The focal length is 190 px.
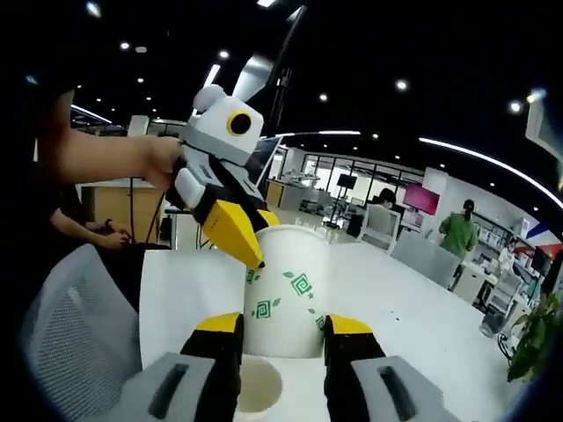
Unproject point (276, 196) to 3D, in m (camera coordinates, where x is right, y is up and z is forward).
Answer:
(-0.138, 0.711, 4.772)

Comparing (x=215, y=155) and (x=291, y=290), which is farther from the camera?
(x=215, y=155)

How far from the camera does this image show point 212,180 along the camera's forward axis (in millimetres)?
134

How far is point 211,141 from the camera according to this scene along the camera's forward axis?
0.160 metres

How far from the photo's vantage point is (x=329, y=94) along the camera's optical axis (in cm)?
274.4

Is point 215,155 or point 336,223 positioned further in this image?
point 336,223

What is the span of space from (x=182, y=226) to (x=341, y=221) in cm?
371.8

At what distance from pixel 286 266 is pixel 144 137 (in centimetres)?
23.8

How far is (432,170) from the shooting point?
3.377 m

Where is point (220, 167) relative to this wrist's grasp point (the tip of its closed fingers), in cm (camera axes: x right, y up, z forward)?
(-7.6, 11.5, 5.3)

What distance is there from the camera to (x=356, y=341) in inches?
2.85

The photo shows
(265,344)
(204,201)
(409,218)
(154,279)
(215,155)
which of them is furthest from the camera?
(409,218)

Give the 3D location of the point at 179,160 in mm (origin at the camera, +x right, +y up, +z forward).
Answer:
(-94, 58, 143)

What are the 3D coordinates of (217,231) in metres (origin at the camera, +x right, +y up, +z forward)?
(-0.044, -0.005, 0.121)

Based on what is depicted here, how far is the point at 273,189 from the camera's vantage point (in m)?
4.885

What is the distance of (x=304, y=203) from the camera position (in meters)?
4.931

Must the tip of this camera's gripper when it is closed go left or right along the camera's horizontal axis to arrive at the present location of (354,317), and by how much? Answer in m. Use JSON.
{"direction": "right", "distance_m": 0.175}

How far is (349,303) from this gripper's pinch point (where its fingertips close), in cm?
42.8

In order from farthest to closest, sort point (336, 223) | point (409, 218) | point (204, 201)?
point (336, 223) → point (409, 218) → point (204, 201)

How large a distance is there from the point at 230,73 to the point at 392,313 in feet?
12.269

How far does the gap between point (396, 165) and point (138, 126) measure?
759.8 centimetres

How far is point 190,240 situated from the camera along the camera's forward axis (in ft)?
6.855

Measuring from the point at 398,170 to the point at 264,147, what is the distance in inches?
208.83

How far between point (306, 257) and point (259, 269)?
1.22 inches

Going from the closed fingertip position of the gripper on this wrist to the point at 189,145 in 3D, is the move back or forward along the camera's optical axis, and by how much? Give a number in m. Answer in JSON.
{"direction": "forward", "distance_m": 0.028}

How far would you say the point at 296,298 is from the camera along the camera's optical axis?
98mm
